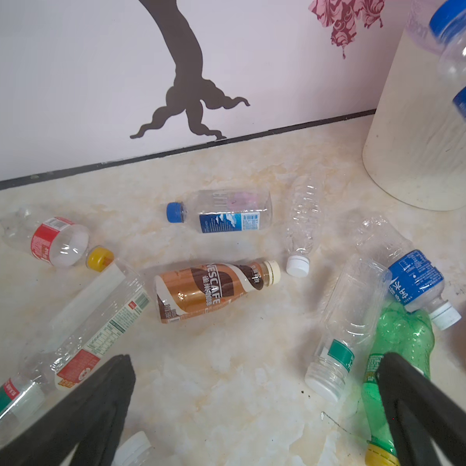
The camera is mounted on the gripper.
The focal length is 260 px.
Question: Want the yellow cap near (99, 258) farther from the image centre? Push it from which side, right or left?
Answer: Right.

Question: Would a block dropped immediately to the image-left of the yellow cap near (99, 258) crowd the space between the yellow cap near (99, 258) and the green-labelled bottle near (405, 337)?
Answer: No.

